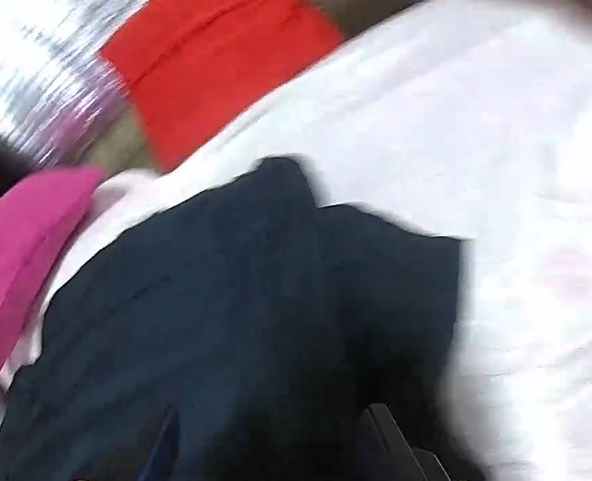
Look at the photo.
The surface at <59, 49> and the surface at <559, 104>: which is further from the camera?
I'd go with the surface at <59, 49>.

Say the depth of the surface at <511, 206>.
It's roughly 23.2 centimeters from the lens.

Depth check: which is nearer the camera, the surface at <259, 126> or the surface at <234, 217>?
Pretty sure it's the surface at <234, 217>.

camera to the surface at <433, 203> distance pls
Estimated at 27.3 centimeters.

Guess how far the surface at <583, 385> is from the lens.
Around 14.8 centimeters.

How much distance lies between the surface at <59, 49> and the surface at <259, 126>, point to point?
Close to 59.5 centimeters.

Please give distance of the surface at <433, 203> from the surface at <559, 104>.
That's roughly 12.7 centimeters.

